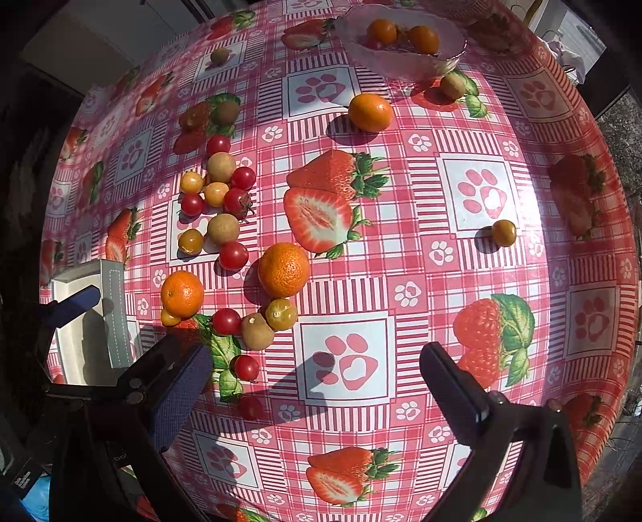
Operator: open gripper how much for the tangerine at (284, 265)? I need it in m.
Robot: 0.035 m
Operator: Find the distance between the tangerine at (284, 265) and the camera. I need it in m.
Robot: Maybe 0.158 m.
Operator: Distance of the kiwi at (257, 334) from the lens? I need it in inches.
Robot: Looks like 6.7 in.
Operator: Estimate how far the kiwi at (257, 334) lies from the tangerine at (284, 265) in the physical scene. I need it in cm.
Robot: Around 5.4 cm.
